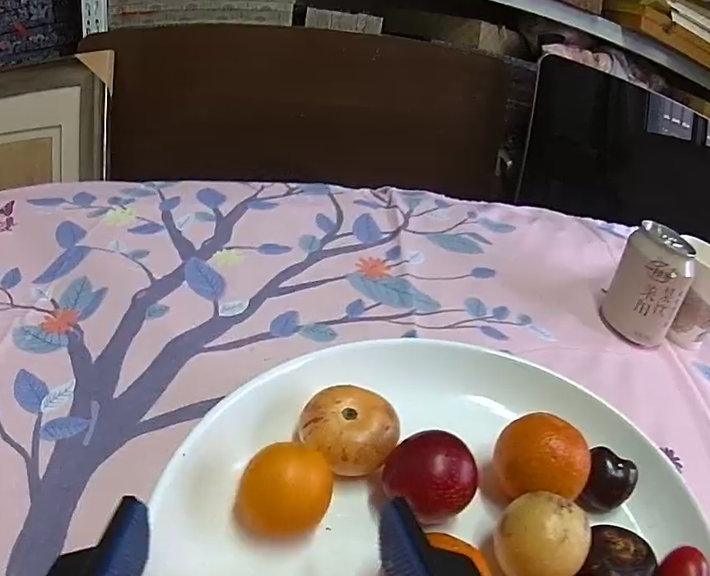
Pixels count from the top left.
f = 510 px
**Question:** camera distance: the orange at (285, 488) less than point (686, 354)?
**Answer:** Yes.

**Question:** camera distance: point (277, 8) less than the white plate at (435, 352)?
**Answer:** No.

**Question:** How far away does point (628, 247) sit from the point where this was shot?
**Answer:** Approx. 37.5 centimetres.

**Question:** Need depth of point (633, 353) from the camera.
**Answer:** Approx. 36.8 centimetres.

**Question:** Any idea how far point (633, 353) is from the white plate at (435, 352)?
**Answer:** Approx. 21.2 centimetres.

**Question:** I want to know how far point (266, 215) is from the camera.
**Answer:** Approx. 43.8 centimetres.

